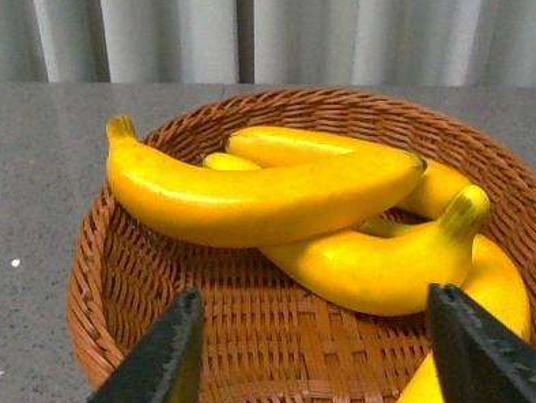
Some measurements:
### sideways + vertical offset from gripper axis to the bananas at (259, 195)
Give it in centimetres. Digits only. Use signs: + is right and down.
-0.5, 8.2

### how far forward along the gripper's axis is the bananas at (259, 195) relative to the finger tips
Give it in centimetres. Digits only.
16.7

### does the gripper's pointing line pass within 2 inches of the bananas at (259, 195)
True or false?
false

